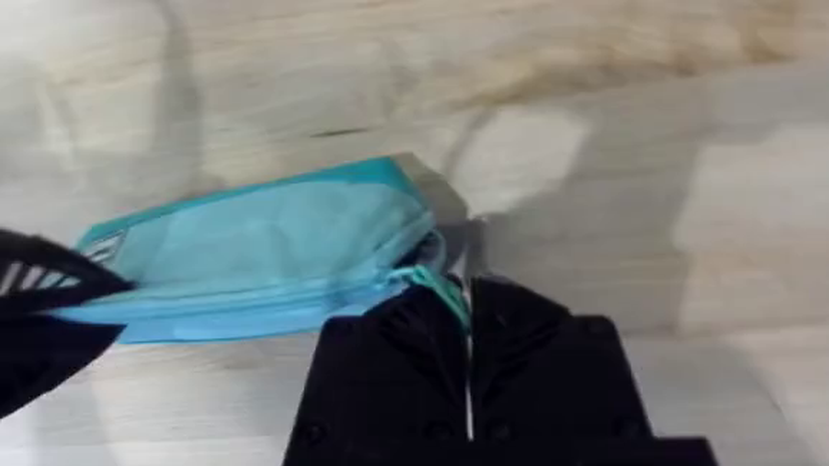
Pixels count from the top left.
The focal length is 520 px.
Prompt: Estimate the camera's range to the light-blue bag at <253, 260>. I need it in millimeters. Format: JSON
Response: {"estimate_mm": 233}

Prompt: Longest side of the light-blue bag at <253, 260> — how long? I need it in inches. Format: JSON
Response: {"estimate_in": 5.7}

